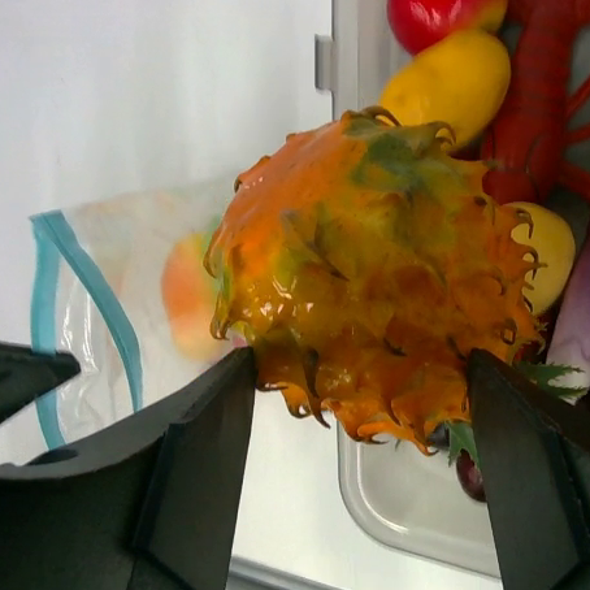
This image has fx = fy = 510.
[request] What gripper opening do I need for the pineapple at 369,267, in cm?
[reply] About 8.8 cm.
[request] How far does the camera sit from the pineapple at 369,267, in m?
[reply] About 0.127 m.
